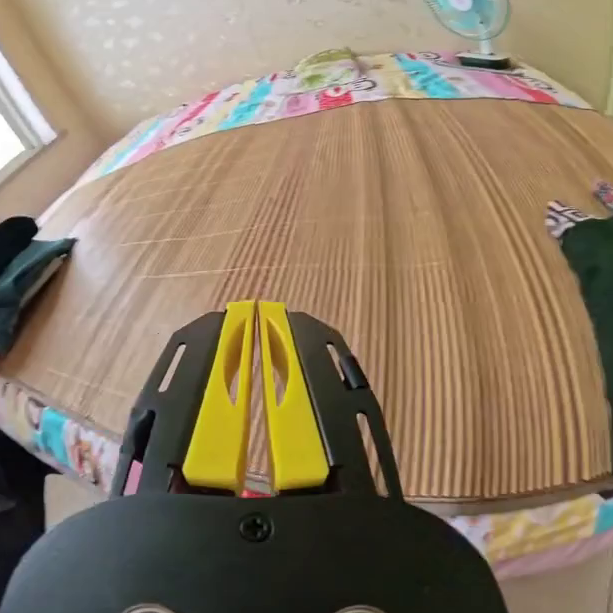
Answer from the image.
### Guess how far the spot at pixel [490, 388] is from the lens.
Around 21.6 centimeters.

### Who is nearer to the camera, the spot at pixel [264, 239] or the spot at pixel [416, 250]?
The spot at pixel [416, 250].

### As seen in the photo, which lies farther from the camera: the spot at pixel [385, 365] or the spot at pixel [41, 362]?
The spot at pixel [41, 362].

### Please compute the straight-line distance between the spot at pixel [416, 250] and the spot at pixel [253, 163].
Around 41.9 centimeters.

